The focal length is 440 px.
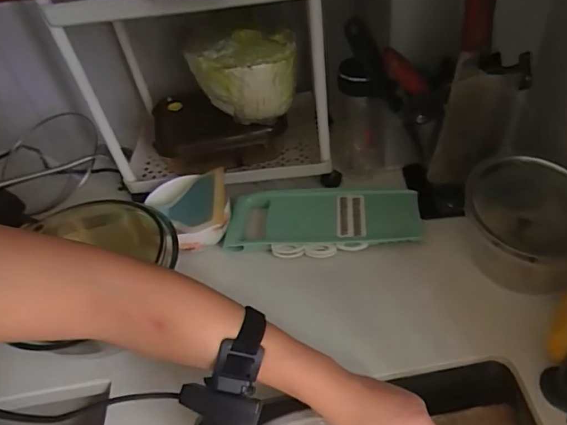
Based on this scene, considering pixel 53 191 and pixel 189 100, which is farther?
pixel 53 191

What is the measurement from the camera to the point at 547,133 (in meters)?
0.560

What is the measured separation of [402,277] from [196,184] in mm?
306

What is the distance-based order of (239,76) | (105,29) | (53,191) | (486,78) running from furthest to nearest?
(53,191) > (105,29) > (239,76) > (486,78)

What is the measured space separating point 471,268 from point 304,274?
0.216 meters

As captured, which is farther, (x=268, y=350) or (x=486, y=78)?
(x=486, y=78)

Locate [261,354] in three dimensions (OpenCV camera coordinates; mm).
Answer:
(-18, 118, 369)

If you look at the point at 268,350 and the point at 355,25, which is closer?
the point at 268,350

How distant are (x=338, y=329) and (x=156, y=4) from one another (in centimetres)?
43.5

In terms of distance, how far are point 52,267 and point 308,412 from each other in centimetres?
24.7

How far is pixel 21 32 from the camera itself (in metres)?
0.711

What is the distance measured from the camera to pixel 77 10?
493 mm

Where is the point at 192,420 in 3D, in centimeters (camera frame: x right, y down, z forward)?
(-9.3, 21.5, 46.4)

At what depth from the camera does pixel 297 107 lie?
782 millimetres

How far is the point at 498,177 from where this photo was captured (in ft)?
1.829

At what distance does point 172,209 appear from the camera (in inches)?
23.65

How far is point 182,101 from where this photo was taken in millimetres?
702

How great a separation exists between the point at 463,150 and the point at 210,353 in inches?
17.93

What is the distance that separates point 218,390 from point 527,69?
18.70 inches

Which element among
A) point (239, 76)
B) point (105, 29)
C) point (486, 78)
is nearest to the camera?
point (486, 78)

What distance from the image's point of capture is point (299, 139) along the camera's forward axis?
707 millimetres

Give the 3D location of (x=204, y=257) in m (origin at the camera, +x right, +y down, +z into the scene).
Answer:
(-0.106, 0.062, 0.616)

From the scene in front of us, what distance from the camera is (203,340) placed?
1.185 ft
